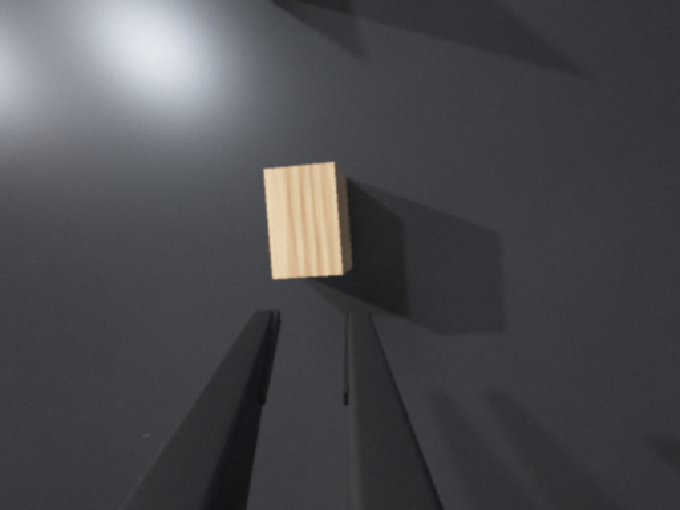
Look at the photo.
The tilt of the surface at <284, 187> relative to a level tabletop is 0°.
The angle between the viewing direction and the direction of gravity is 8°.
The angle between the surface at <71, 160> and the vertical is 90°.
